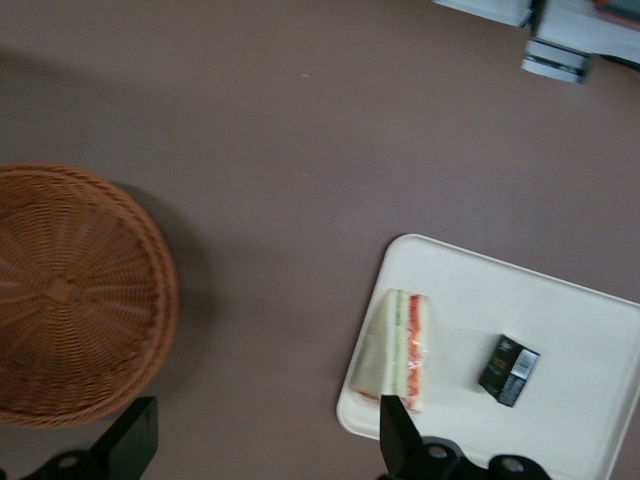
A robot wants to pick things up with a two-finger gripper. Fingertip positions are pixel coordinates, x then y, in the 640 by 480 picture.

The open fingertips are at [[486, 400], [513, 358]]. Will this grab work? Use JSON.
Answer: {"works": false, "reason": "finger_hits_object"}

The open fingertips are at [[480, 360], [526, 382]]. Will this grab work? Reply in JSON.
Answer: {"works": true}

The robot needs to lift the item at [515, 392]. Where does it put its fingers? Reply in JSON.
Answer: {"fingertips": [[491, 401], [512, 332]]}

